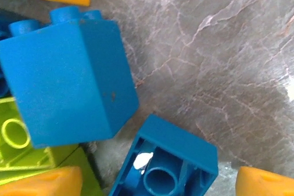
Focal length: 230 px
tip-to-bigger blue brick @ column 67, row 83 offset - Left 2.9 centimeters, up 4.4 centimeters, back 0.4 centimeters.
gripper-frame vertical shift to the lime green brick @ column 0, row 140 - Up 1.1 centimeters.
the lime green brick @ column 0, row 140 left/right of gripper - Left.
gripper advance to level with the lime green brick @ column 0, row 140 - 1.0 centimeters.
